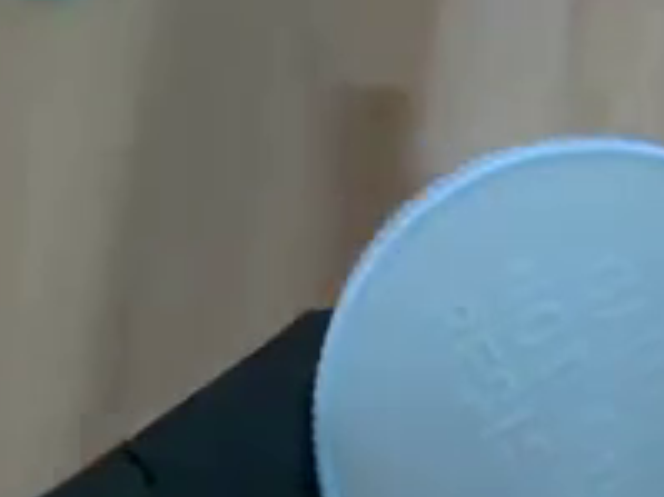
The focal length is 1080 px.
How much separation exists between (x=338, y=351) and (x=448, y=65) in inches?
10.70

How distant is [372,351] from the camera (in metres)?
0.087

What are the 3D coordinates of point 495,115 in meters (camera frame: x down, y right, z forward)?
(-0.043, 0.053, 0.342)

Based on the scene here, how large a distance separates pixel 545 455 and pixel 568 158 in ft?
0.078

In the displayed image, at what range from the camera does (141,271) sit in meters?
0.377

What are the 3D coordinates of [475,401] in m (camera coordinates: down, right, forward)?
(0.012, 0.012, 0.086)

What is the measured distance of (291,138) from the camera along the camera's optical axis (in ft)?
1.191

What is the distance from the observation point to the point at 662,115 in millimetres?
325

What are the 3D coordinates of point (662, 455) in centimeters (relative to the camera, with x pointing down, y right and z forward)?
(1.6, 2.6, 8.5)

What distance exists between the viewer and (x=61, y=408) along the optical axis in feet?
0.784

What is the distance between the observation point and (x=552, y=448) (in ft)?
0.280

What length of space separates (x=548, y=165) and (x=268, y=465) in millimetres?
32

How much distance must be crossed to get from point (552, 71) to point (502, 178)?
0.859 feet

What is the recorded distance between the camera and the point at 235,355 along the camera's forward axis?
0.365 m

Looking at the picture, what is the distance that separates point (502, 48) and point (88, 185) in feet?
0.520

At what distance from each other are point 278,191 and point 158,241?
1.79 inches

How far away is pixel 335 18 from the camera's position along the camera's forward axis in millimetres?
361

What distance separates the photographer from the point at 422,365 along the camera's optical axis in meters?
0.087
